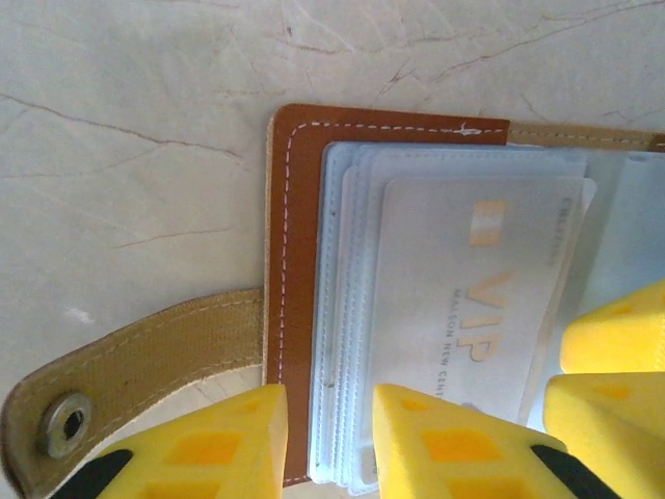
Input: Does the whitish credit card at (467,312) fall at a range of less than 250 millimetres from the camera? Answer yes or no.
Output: Yes
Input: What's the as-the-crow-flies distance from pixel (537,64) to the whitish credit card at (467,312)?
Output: 63 millimetres
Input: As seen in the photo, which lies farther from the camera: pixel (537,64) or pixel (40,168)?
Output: Pixel (537,64)
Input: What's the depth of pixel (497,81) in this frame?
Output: 96 millimetres
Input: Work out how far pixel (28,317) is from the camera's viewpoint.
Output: 84 millimetres
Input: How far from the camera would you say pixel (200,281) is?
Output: 92 millimetres
